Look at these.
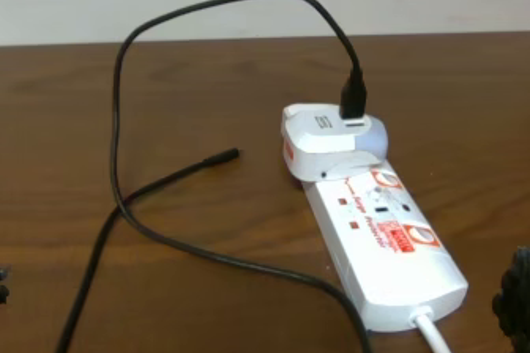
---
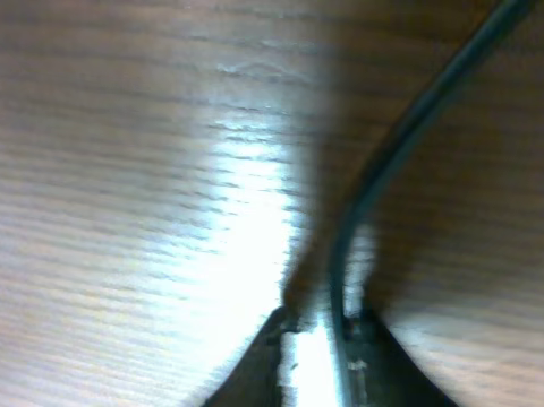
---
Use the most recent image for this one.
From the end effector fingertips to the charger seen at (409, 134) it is 57 millimeters.
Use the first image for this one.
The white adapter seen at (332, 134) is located 264 millimeters from the end effector's fingertips.
